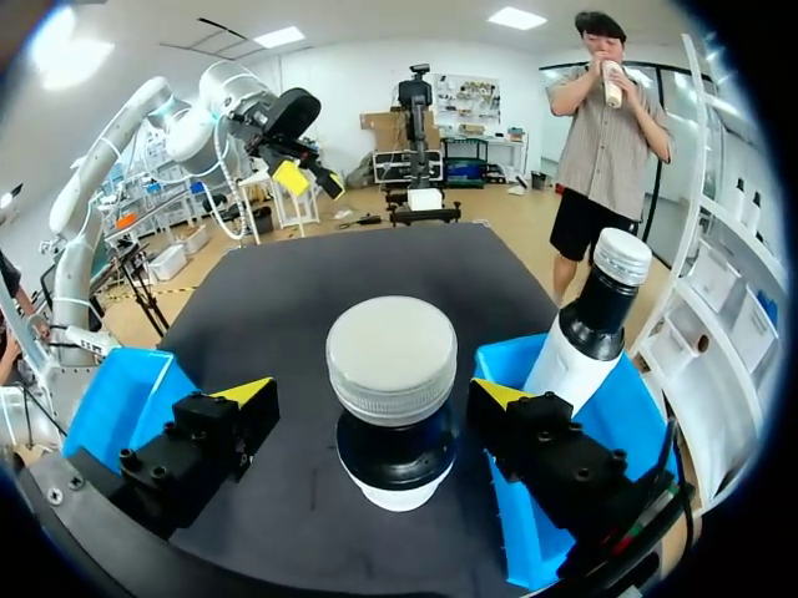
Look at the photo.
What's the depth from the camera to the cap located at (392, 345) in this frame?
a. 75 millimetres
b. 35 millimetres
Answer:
a
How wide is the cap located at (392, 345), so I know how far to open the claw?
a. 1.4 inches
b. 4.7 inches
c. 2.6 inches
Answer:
a
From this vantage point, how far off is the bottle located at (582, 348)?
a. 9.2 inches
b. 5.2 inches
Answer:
b
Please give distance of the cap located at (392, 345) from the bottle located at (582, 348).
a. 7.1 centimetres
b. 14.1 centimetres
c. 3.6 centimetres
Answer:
b
